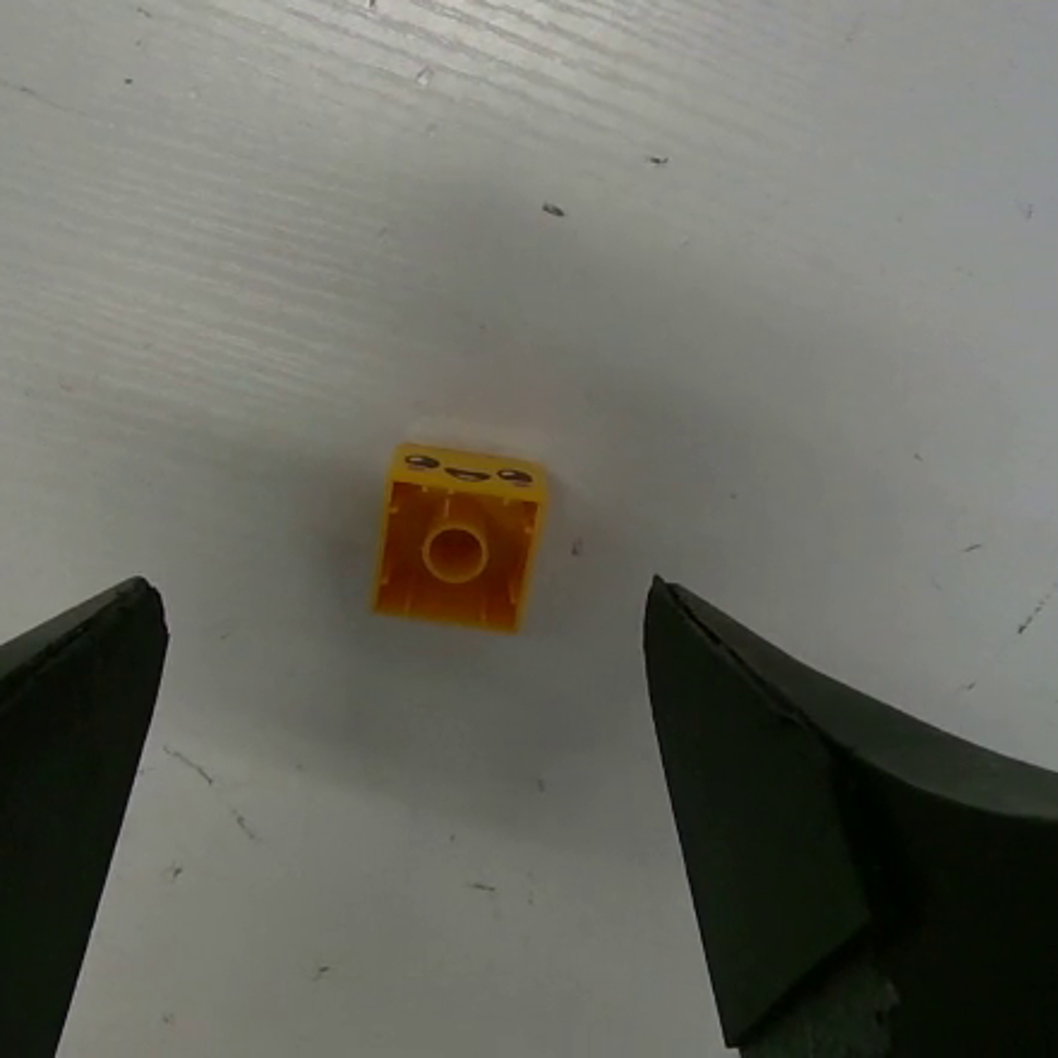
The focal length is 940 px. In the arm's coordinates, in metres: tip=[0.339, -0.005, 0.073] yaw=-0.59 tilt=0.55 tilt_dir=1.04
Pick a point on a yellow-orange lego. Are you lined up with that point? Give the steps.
Yellow-orange lego: pixel (466, 512)
Where the gripper would land: (417, 509)
Offset right in the picture ≈ 0.009 m
Offset up in the picture ≈ 0.000 m
Picture right, in the arm's axes = (cos(yaw), sin(yaw)) = (cos(-0.59), sin(-0.59)) = (0.831, -0.556)
Picture up, in the arm's axes = (-sin(yaw), cos(yaw)) = (0.556, 0.831)
Move = offset right × picture right + offset up × picture up = 0.009 × (0.831, -0.556) + 0.000 × (0.556, 0.831) = (0.007, -0.005) m
Goal = tip + move = (0.339, -0.005) + (0.007, -0.005) = (0.346, -0.010) m
Length of the move = √(0.007² + (-0.005)²) = 0.009 m
Lined up (within 0.02 m)? 0.009 < 0.02, so yes
